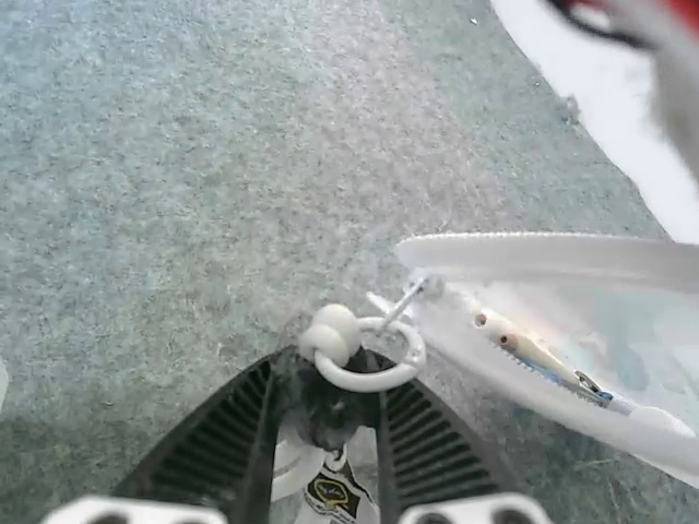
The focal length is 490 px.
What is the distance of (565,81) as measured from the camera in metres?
0.484

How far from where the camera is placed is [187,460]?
0.086 meters

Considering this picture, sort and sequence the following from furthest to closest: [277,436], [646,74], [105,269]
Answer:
[646,74], [105,269], [277,436]

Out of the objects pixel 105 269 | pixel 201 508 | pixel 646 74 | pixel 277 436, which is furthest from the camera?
pixel 646 74

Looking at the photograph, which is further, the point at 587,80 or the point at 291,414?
the point at 587,80

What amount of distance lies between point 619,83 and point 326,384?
1.470 ft

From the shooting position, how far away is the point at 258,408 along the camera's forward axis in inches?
4.21

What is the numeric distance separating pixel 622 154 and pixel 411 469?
0.448 metres

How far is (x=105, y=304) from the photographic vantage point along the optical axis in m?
0.208

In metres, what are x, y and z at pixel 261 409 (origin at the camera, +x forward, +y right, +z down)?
(0.107, -0.021, 0.032)

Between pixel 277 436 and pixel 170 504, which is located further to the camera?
pixel 277 436

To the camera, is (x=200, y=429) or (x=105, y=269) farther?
(x=105, y=269)

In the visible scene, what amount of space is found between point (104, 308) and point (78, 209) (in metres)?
0.052

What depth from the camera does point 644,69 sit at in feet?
1.389

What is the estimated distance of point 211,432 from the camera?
94 mm

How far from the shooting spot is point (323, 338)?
4.68 inches

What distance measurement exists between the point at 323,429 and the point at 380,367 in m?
0.021

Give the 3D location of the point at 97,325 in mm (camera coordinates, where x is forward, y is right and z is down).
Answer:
(203, -107, 26)

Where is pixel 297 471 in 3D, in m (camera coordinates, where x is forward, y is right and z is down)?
(0.127, -0.016, 0.054)

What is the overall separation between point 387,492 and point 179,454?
0.037m

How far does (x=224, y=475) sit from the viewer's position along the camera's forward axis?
0.281 ft

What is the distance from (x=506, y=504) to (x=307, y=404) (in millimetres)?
51

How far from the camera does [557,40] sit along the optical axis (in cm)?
48.7
